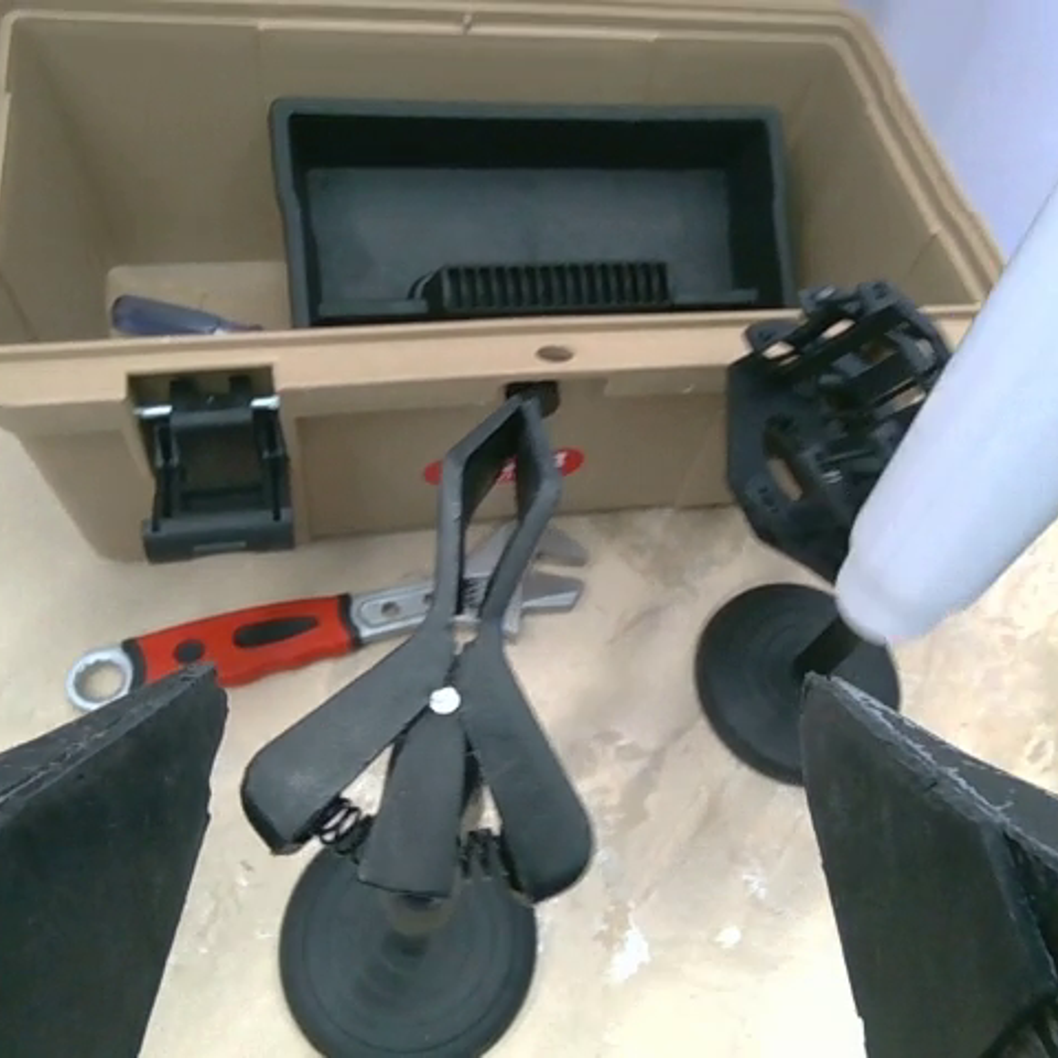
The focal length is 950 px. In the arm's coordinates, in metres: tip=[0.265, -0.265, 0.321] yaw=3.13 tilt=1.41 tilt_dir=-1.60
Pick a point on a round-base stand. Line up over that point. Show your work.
Round-base stand: pixel (408, 990)
Spot straight below the gripper: (512, 692)
Gap right in the image ≈ -0.015 m
Gap up in the image ≈ -0.008 m
Image right, in the arm's axes = (cos(yaw), sin(yaw)) = (cos(3.13), sin(3.13)) = (-1.000, 0.012)
Image up, in the arm's axes = (-sin(yaw), cos(yaw)) = (-0.012, -1.000)
Move = gap right * image right + gap up * image up = -0.015 * (-1.000, 0.012) + (-0.008) * (-0.012, -1.000) = (0.015, 0.008) m
Target = tip + move = (0.265, -0.265) + (0.015, 0.008) = (0.280, -0.257) m
Distance to move = sqrt(0.015^2 + 0.008^2) = 0.017 m
Lined up already (within 0.02 m)? 0.017 < 0.02, so yes
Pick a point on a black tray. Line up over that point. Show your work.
Black tray: pixel (474, 210)
Spot straight below the gripper: (512, 692)
Gap right in the image ≈ -0.012 m
Gap up in the image ≈ 0.384 m
Image right, in the arm's axes = (cos(yaw), sin(yaw)) = (cos(3.13), sin(3.13)) = (-1.000, 0.012)
Image up, in the arm's axes = (-sin(yaw), cos(yaw)) = (-0.012, -1.000)
Move = gap right * image right + gap up * image up = -0.012 * (-1.000, 0.012) + 0.384 * (-0.012, -1.000) = (0.007, -0.384) m
Target = tip + move = (0.265, -0.265) + (0.007, -0.384) = (0.272, -0.649) m
Distance to move = sqrt(0.007^2 + (-0.384)^2) = 0.384 m
Lined up already (within 0.02 m)? 0.384 >= 0.02, so no
